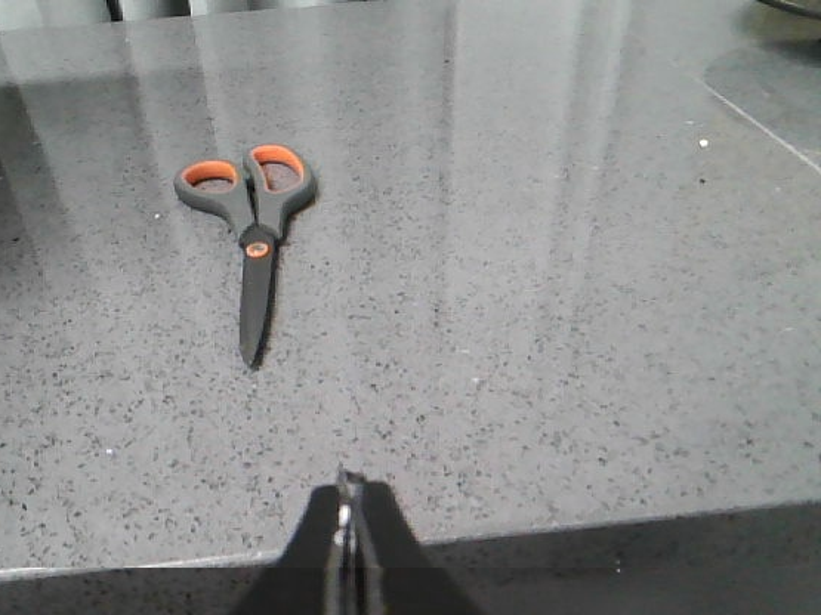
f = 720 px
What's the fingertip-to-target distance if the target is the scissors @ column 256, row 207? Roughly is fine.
The fingertips are 31 centimeters from the scissors @ column 256, row 207.
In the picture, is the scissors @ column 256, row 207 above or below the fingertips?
The scissors @ column 256, row 207 appears above the fingertips in the picture.
